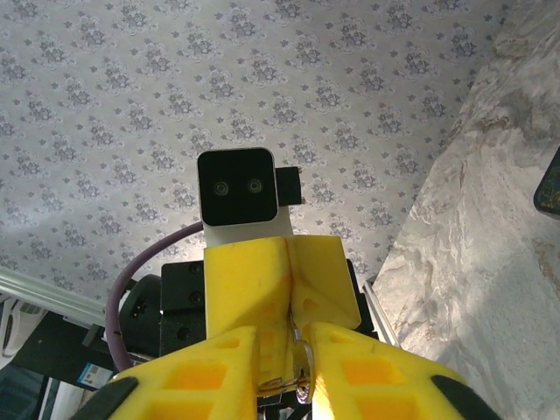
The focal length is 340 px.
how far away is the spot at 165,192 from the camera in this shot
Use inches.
27.5 in
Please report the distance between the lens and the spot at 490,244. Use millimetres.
396 mm
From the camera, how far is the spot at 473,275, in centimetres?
40.5 cm
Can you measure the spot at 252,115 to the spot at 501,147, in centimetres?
41.7 cm
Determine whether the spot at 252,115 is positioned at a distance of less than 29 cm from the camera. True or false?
false
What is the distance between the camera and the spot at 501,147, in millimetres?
444 mm
